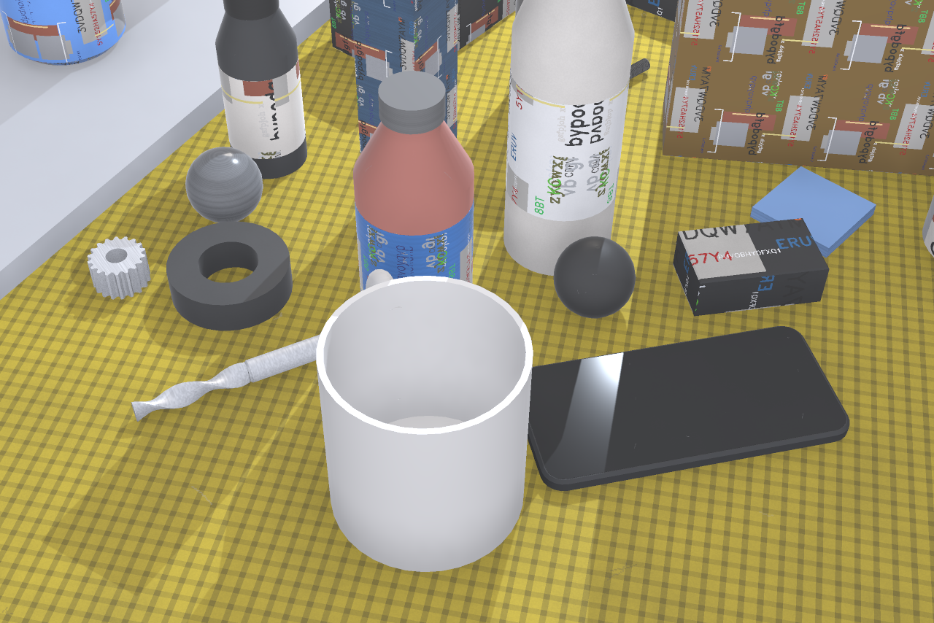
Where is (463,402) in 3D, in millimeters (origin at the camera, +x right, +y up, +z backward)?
(-2, -44, -638)

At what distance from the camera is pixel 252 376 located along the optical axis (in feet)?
2.176

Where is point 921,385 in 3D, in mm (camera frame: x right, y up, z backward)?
(231, -38, -674)

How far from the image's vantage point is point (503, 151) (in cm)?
80.4

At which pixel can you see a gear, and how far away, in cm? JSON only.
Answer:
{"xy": [119, 268], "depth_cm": 70.3}

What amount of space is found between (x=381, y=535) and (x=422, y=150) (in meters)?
0.172

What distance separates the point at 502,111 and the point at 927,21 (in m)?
0.256

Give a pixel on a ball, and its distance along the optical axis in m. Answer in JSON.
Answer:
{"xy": [594, 277], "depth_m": 0.675}

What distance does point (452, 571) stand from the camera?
0.593 metres

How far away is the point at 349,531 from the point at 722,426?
0.614ft

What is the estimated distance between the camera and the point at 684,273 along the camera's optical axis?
714 mm

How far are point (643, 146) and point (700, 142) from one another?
0.036m

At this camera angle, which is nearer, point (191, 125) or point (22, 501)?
point (22, 501)

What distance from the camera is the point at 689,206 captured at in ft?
2.527

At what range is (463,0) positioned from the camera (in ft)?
2.805

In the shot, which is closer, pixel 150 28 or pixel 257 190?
pixel 257 190

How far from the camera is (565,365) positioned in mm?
670

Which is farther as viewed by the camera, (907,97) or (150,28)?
(150,28)

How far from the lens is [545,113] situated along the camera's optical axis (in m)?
0.653
